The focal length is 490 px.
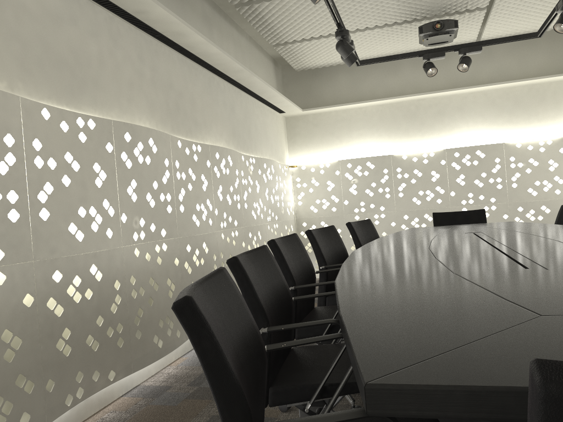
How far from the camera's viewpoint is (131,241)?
8.49 ft

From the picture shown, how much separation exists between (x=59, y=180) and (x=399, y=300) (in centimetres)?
161

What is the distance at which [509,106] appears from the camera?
17.6 feet

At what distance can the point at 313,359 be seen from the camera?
1596 millimetres

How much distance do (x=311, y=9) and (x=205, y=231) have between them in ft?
6.70

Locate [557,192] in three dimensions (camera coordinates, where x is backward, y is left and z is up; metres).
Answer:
(-5.26, -2.98, 0.20)

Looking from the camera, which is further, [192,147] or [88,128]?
[192,147]

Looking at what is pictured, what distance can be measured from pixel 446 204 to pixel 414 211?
353 mm

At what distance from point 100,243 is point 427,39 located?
3.31 meters

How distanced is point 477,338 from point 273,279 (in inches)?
40.1

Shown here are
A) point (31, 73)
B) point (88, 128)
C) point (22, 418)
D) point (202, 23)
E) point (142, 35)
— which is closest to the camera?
point (22, 418)

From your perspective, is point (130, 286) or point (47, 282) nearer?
point (47, 282)

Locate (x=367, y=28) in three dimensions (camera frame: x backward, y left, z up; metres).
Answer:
(-4.57, -0.81, 1.71)

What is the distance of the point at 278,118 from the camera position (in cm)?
576

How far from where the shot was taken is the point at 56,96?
7.23ft

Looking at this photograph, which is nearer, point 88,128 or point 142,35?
point 88,128

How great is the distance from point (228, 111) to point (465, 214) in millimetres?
2176

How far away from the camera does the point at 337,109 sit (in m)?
5.79

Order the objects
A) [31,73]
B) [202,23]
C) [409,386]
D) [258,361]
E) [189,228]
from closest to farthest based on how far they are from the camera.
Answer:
1. [409,386]
2. [258,361]
3. [31,73]
4. [189,228]
5. [202,23]

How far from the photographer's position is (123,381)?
8.24 ft

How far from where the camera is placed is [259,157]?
4.78 meters

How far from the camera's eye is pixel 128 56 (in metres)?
2.79

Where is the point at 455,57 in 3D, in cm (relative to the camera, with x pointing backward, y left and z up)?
(-551, -197, 173)
